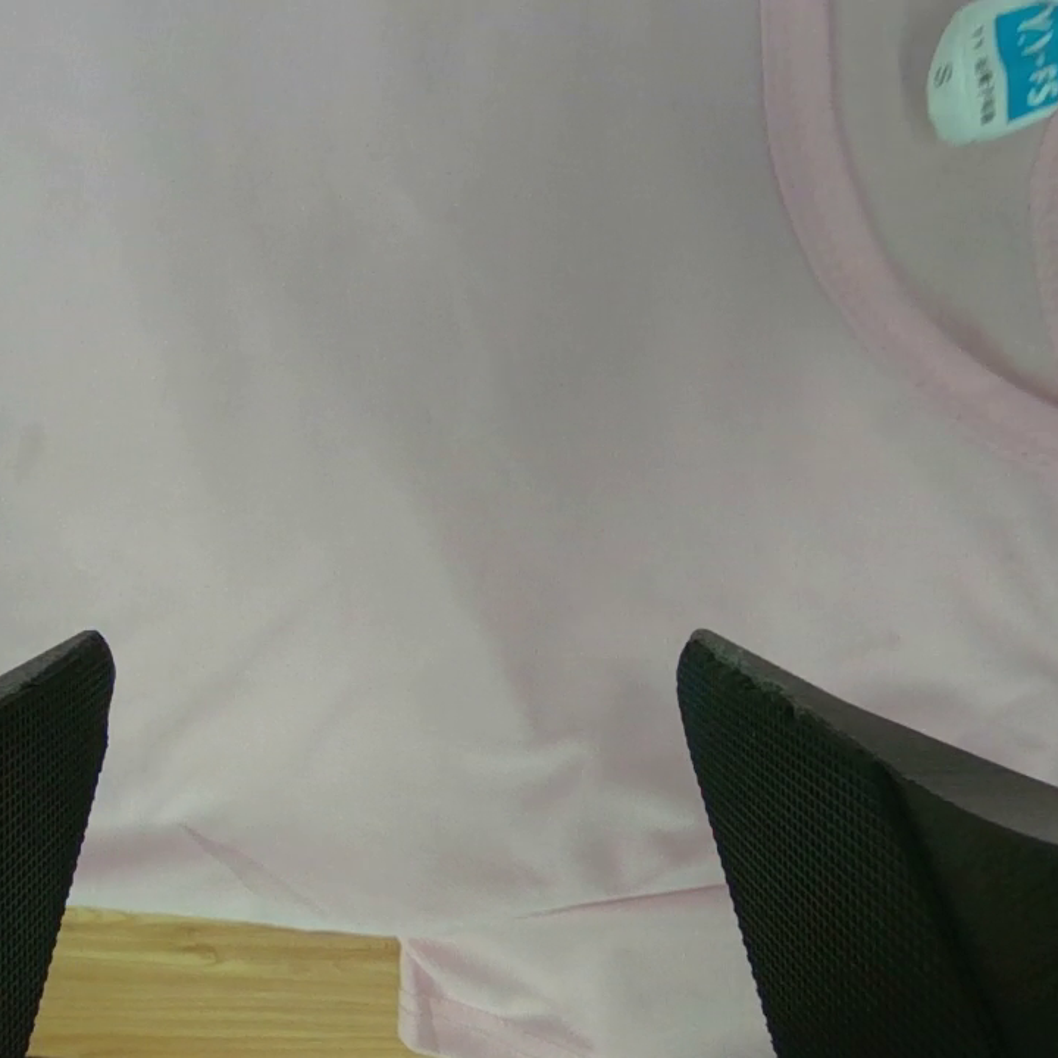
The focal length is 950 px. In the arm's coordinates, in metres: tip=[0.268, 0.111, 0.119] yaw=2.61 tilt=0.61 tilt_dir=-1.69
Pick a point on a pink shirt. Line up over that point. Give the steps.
Pink shirt: pixel (315, 398)
Where the gripper would land: (519, 464)
Gap right in the picture ≈ -0.055 m
Gap up in the picture ≈ 0.015 m
Picture right, in the arm's axes = (cos(yaw), sin(yaw)) = (cos(2.61), sin(2.61)) = (-0.862, 0.507)
Picture up, in the arm's axes = (-sin(yaw), cos(yaw)) = (-0.507, -0.862)
Move = gap right × picture right + gap up × picture up = -0.055 × (-0.862, 0.507) + 0.015 × (-0.507, -0.862) = (0.040, -0.041) m
New position = tip + move = (0.268, 0.111) + (0.040, -0.041) = (0.308, 0.070) m
Length of the move = √(0.040² + (-0.041)²) = 0.057 m
Lined up before the move (within 0.02 m)? 0.057 ≥ 0.02, so no
